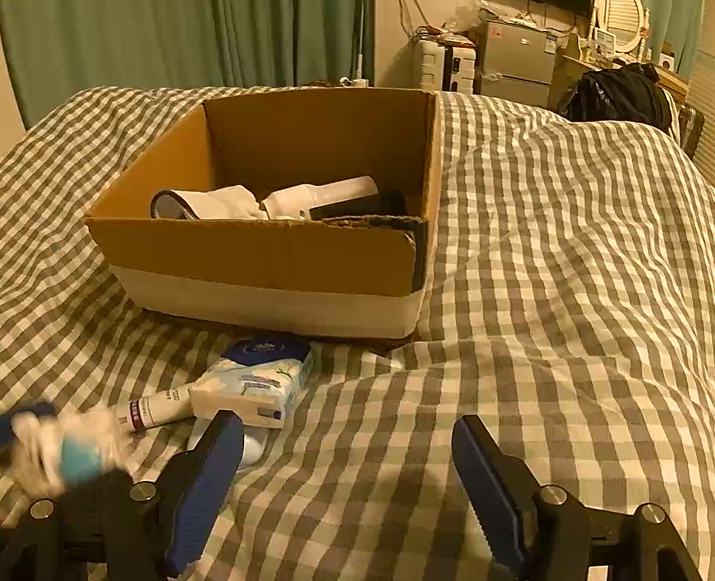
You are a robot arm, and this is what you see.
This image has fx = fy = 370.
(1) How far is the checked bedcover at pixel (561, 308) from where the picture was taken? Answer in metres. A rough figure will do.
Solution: 0.21 m
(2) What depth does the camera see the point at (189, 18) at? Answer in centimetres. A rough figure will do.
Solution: 136 cm
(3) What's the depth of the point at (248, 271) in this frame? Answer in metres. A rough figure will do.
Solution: 0.20 m
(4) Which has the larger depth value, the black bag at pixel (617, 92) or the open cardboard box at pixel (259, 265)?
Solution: The black bag
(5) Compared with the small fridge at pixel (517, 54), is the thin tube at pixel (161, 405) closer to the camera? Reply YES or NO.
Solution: YES
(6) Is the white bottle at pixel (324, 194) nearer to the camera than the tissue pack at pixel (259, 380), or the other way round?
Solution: The tissue pack
